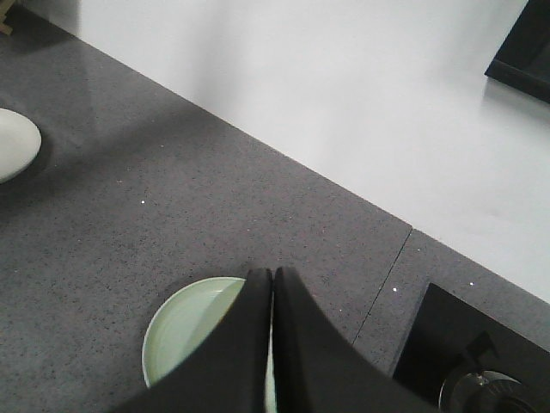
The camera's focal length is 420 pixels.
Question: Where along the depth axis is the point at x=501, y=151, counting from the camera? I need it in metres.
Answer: 0.618 metres.

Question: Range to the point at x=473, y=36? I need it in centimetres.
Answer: 56.5 centimetres.

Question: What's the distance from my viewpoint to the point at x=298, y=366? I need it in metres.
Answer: 0.071 metres.

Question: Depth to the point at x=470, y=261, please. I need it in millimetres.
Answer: 728 millimetres.

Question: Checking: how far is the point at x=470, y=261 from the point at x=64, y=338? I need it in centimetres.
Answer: 62.2 centimetres.

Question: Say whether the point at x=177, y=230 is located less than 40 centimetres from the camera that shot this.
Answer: No.

